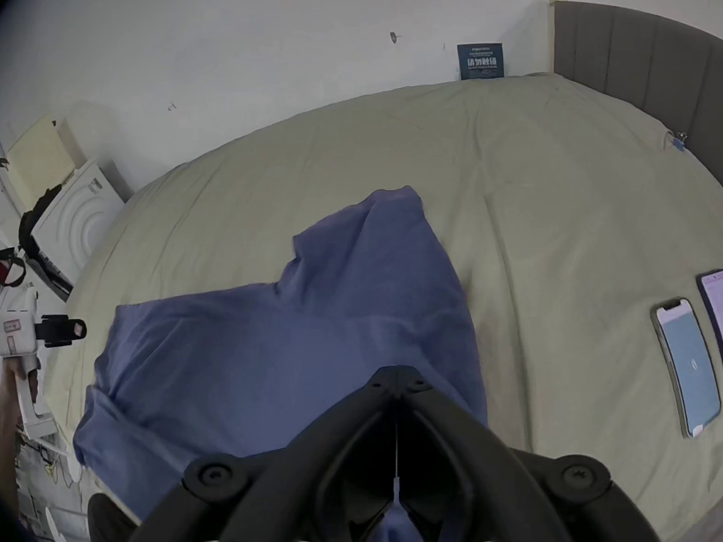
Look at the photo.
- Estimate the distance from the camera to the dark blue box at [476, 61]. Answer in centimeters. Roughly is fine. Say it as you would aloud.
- seventy-nine centimetres
